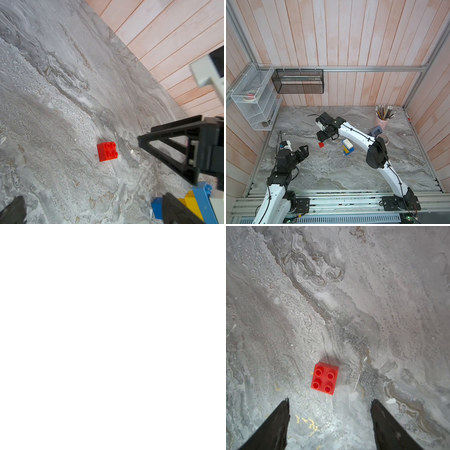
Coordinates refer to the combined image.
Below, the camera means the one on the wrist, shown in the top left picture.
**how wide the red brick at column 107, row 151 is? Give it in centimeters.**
Best guess: 4 cm.

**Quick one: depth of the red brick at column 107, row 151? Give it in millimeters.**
The red brick at column 107, row 151 sits about 258 mm away.

